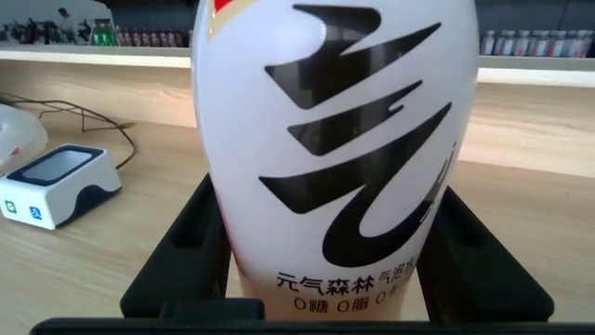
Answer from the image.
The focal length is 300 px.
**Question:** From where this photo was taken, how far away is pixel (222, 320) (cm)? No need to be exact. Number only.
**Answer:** 6

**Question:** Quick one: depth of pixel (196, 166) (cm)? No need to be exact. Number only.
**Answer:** 56

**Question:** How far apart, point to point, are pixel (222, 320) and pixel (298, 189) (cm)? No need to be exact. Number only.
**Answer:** 3

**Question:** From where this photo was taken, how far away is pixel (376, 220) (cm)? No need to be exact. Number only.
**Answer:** 7

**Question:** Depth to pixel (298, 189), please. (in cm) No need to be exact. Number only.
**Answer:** 6

